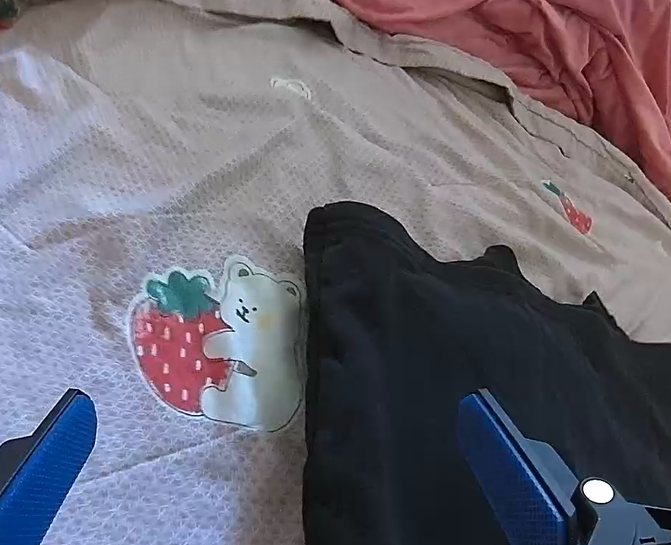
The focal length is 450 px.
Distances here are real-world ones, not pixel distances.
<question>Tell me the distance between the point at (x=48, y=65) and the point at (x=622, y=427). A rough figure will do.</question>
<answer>48cm</answer>
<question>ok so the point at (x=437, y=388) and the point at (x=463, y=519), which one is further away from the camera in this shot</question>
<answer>the point at (x=437, y=388)</answer>
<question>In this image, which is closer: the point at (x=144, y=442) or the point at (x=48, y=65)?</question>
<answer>the point at (x=144, y=442)</answer>
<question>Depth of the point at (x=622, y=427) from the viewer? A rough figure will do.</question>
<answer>27cm</answer>
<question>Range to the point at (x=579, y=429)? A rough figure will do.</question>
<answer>24cm</answer>
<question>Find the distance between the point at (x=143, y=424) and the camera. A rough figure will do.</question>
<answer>17cm</answer>
